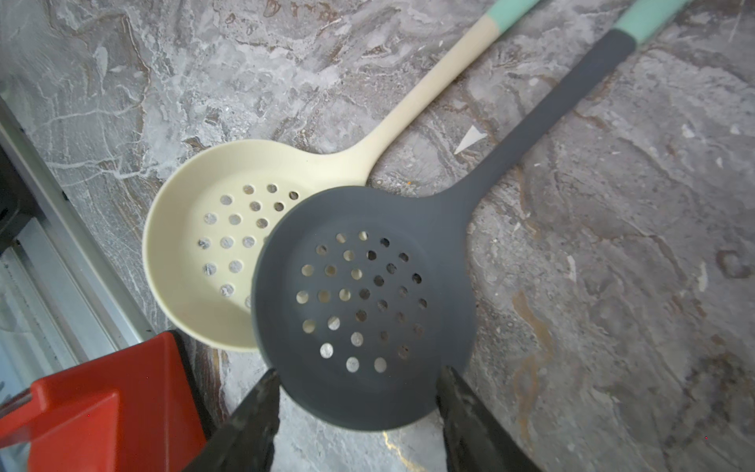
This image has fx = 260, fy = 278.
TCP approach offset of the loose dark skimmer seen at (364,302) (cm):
3.4
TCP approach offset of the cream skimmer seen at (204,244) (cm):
5.7
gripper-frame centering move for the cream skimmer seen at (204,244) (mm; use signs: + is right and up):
-83, 21
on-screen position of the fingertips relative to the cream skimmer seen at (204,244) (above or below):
below
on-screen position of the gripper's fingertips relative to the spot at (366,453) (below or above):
above
